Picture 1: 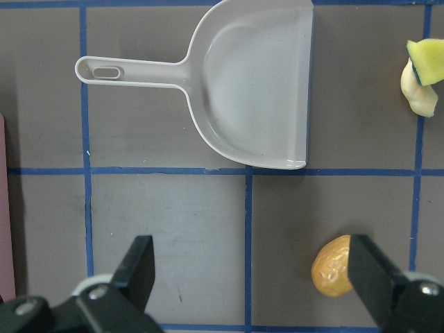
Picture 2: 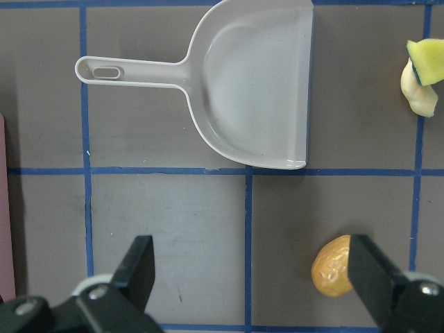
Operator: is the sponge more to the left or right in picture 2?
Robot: right
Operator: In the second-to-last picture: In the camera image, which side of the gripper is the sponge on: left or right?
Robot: right
